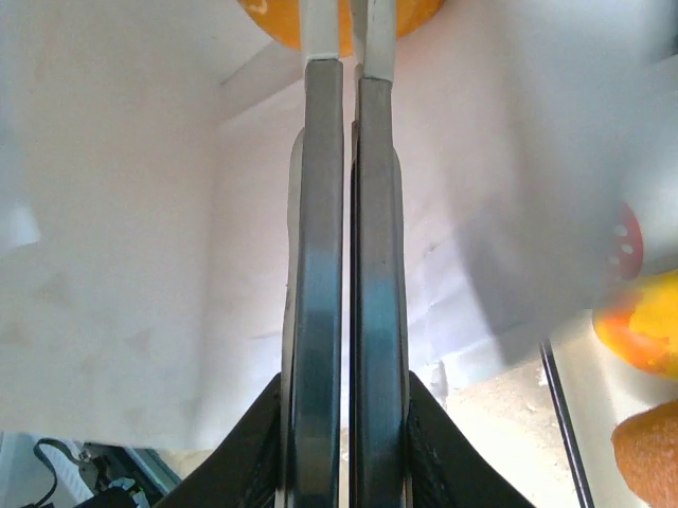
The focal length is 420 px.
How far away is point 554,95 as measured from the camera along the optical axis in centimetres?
21.5

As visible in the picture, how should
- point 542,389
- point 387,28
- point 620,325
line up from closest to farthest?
point 387,28 → point 620,325 → point 542,389

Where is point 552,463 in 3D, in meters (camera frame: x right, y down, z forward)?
(0.111, 0.110, 0.214)

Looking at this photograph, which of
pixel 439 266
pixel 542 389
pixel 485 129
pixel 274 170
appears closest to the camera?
pixel 542 389

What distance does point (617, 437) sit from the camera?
0.159 meters

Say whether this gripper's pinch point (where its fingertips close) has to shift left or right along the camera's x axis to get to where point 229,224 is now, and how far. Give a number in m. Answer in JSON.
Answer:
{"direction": "left", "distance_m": 0.088}

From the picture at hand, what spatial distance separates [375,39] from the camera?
9.3 cm

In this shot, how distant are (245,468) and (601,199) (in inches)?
8.09

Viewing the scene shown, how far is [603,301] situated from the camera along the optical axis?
18.9 cm

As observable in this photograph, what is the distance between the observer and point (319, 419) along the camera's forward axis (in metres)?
0.069

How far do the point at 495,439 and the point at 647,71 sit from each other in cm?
19.8

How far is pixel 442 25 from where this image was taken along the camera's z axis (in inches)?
9.56

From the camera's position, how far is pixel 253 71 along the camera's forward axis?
32.0 centimetres

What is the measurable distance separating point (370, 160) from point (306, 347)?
0.040 metres

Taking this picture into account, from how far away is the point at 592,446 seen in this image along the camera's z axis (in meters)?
0.200

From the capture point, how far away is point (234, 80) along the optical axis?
13.03 inches

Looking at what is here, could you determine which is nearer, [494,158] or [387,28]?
[387,28]

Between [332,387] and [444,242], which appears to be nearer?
[332,387]

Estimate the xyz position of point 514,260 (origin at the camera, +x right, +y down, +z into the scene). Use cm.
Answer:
(9.6, 0.5, 22.6)

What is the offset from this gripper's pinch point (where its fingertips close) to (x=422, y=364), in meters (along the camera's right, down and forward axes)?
(0.048, 0.035, 0.153)

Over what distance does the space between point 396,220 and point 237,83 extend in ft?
0.958

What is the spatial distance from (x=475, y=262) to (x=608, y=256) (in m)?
0.067

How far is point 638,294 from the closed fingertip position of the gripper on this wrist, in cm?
14.4

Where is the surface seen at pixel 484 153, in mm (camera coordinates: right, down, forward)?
(83, -56, 235)

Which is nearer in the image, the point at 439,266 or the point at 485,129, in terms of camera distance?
the point at 485,129

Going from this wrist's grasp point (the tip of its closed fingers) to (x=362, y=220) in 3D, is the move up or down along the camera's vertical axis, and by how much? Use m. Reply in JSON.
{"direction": "up", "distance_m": 0.039}
